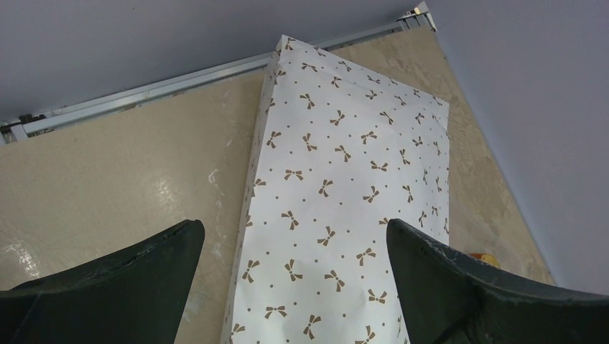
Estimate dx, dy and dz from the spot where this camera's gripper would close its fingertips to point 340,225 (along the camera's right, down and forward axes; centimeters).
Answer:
(3.4, 2.0, 12.0)

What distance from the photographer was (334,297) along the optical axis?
25.0cm

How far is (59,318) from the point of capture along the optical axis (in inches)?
2.58

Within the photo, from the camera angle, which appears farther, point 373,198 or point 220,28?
point 220,28

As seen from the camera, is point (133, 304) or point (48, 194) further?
point (48, 194)

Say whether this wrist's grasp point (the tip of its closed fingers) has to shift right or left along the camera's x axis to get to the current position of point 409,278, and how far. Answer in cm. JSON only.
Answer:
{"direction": "right", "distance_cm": 4.6}

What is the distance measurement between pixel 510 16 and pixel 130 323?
615 mm

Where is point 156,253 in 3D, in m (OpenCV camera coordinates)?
(-0.052, 0.027, 0.104)

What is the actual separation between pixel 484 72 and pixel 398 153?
36.2 centimetres

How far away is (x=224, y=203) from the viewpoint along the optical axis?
37.2 centimetres

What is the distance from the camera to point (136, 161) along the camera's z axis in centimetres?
34.5

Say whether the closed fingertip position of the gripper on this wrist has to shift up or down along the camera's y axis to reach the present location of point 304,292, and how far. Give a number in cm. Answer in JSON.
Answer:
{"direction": "down", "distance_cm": 7.1}

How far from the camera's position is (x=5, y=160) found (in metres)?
0.301

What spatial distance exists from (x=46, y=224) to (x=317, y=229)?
10.66 inches

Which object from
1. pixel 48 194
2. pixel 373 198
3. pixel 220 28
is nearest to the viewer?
pixel 373 198

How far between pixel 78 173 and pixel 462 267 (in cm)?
37.0

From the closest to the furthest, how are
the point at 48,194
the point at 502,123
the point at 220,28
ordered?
the point at 48,194
the point at 220,28
the point at 502,123

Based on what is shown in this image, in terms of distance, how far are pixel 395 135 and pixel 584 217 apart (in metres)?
0.422

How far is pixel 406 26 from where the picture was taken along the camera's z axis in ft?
1.895

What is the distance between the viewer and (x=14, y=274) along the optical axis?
0.287 m

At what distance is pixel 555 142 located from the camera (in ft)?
1.627

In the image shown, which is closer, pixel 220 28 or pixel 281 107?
pixel 281 107

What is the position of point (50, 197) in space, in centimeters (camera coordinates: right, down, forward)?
(-26.1, 2.3, 30.9)

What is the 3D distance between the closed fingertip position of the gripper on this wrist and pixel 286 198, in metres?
0.122

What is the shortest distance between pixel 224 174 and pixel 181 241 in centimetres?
26.2

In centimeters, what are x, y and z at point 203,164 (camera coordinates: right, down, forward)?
(-12.6, -1.3, 37.1)

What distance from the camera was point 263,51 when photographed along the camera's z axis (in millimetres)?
478
